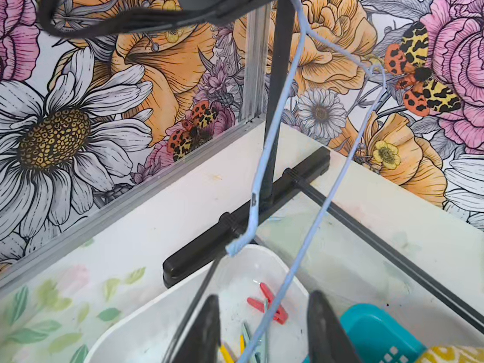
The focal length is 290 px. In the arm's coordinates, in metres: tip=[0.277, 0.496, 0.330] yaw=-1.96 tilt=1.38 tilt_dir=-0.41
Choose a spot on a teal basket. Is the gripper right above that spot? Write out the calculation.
Teal basket: at (372, 334)
Where the gripper would land: below the image
Gap right in the image ~ 0.130 m
Gap up in the image ~ 0.080 m
Image right, in the arm's axes = (cos(yaw), sin(yaw)) = (cos(-1.96), sin(-1.96)) = (-0.379, -0.925)
Image up, in the arm's axes = (-sin(yaw), cos(yaw)) = (0.925, -0.379)
Move = gap right * image right + gap up * image up = 0.130 * (-0.379, -0.925) + 0.080 * (0.925, -0.379) = (0.025, -0.151) m
Goal = tip + move = (0.277, 0.496) + (0.025, -0.151) = (0.302, 0.345) m
Length of the move = sqrt(0.025**2 + (-0.151)**2) = 0.153 m
Lined up (within 0.02 m)? 0.153 >= 0.02, so no
